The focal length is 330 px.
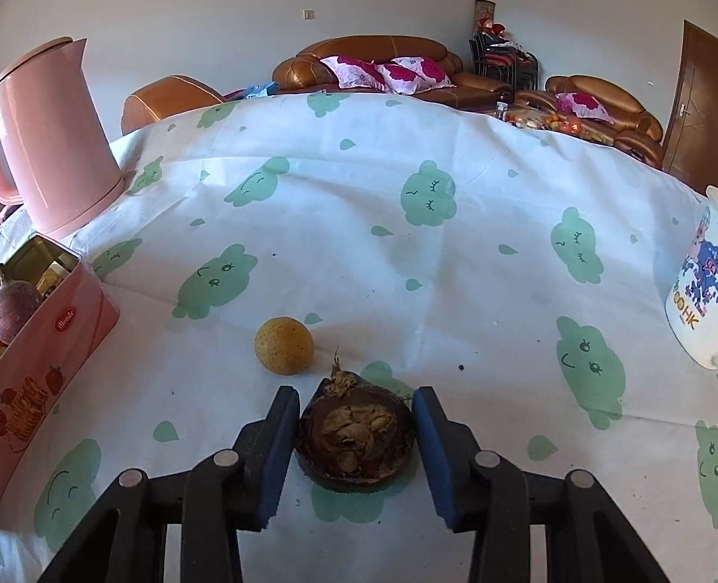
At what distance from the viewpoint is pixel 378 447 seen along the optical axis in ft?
0.316

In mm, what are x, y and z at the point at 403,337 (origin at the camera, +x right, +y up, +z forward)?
(21, -22, 155)

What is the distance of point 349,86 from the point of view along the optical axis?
73.87 inches

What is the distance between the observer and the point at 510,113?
155.7 centimetres

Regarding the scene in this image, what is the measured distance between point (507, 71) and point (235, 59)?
8.897 feet

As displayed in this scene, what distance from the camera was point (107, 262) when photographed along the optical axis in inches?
8.27

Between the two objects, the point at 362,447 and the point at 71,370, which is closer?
the point at 362,447

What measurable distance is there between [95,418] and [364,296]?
16.1 cm

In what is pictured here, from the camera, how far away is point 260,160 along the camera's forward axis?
0.282 metres

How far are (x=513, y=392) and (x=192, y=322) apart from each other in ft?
0.547

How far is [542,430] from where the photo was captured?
11.7 centimetres

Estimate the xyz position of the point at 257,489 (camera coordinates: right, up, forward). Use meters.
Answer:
(-0.024, -0.046, 0.065)

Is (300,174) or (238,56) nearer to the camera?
(300,174)

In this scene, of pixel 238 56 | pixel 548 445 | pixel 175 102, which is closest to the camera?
pixel 548 445

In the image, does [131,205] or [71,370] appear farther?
[131,205]

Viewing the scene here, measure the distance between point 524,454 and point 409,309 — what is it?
3.53 inches

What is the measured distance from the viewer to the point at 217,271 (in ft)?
0.641

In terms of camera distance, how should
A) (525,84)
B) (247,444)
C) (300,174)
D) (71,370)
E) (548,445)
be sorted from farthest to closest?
(525,84) > (300,174) > (71,370) > (548,445) > (247,444)

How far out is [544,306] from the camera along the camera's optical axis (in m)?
0.167

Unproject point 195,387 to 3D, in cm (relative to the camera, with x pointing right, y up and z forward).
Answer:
(-7.7, -4.4, 13.8)

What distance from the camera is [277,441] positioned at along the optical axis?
8.3cm

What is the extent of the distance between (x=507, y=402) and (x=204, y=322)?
15.6 cm

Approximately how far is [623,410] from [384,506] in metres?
0.125
